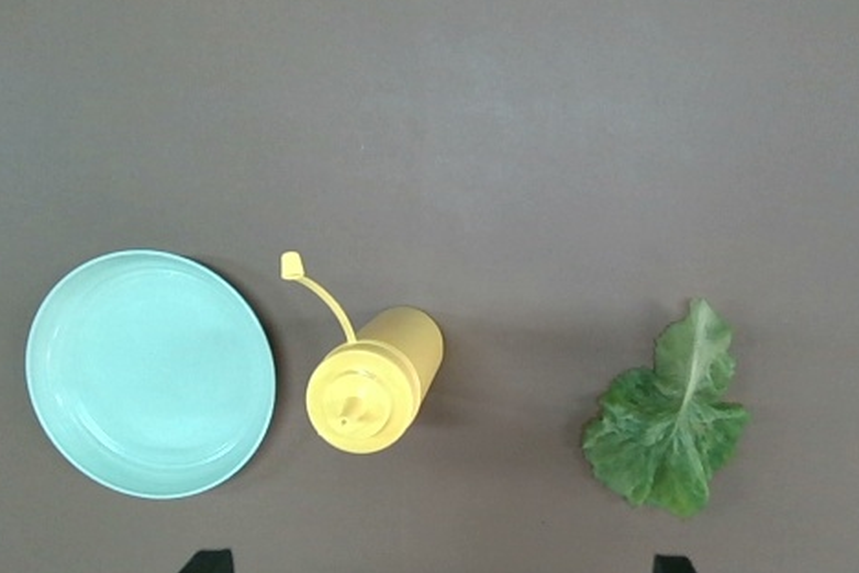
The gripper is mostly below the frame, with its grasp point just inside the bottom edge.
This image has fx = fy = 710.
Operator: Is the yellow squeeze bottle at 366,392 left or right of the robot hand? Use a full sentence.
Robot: With respect to the fingers, the yellow squeeze bottle at 366,392 is located on the left.
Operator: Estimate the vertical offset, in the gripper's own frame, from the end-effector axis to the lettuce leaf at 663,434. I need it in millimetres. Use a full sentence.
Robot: For the arm to point straight at the lettuce leaf at 663,434, its up/down shift in the tool frame is 78mm down.
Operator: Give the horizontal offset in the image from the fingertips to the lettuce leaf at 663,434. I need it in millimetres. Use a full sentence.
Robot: Centering the tool tip on the lettuce leaf at 663,434 calls for a sideways translation of 142mm right.
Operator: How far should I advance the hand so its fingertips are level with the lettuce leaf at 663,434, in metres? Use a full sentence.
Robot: Projected onto the approach axis, the distance from the fingertips to the lettuce leaf at 663,434 comes to 0.376m.
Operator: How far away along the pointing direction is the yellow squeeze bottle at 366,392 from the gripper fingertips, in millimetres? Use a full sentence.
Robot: Depth-wise, along the approach, the yellow squeeze bottle at 366,392 lies in front of the fingers by 227mm.
